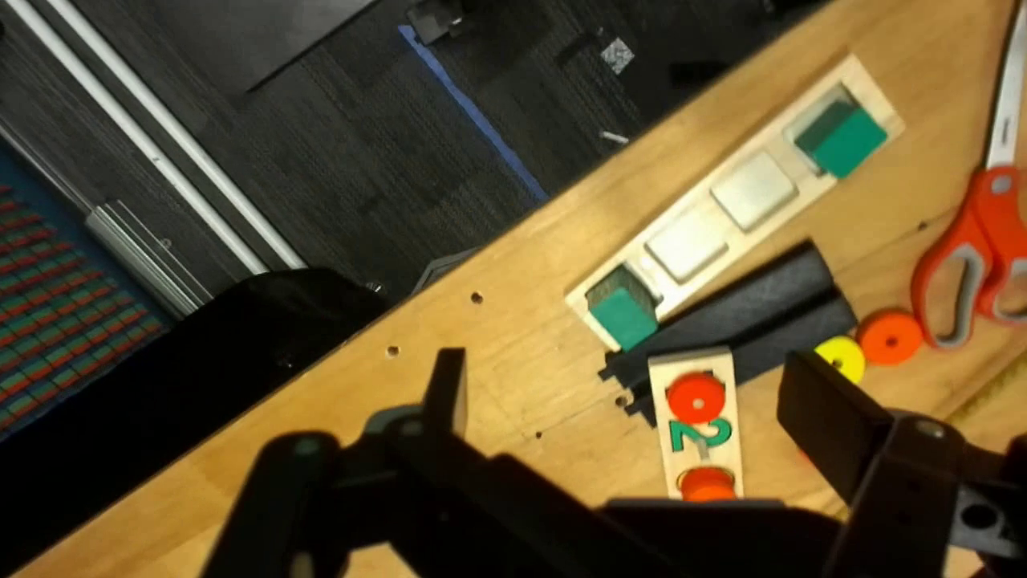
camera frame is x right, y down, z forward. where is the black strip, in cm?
(15.0, 1.4, 38.3)

